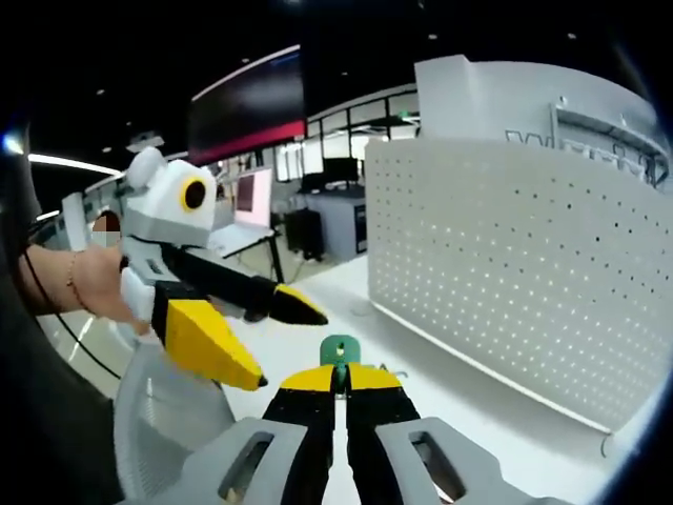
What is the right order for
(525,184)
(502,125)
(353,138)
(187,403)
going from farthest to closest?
(353,138) > (502,125) > (187,403) > (525,184)

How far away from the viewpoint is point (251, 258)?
2.89 metres

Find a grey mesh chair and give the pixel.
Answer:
(158, 421)

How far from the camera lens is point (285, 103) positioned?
0.53 metres

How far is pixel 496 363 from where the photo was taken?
0.29 meters

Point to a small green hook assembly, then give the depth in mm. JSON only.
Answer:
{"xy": [338, 348], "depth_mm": 123}

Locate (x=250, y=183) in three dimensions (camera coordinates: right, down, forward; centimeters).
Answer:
(-36.6, -31.4, 81.6)

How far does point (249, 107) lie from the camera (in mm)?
564

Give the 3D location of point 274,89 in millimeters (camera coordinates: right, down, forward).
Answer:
(-204, -530, 519)

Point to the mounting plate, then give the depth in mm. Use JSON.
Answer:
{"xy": [515, 263], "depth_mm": 236}

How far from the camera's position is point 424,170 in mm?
317

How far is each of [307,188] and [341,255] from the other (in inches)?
39.63

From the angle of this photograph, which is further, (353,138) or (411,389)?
(353,138)

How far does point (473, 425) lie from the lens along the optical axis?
22.0cm

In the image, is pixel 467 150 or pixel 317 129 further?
pixel 317 129

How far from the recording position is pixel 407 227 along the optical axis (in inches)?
15.18

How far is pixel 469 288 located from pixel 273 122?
67.4 centimetres

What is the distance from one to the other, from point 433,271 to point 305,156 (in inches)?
222.06

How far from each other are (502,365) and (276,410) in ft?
1.28

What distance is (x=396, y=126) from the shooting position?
3.31 meters
